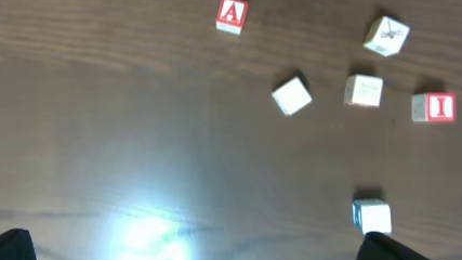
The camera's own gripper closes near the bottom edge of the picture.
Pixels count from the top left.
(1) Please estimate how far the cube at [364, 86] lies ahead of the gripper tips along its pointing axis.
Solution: 0.291m forward.
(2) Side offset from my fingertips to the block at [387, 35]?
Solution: Best guess: 0.213m right.
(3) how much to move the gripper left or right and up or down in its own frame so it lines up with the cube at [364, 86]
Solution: You'd move 0.188m right and 0.059m down.
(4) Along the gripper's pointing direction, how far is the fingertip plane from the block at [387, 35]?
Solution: Around 0.314m to go.
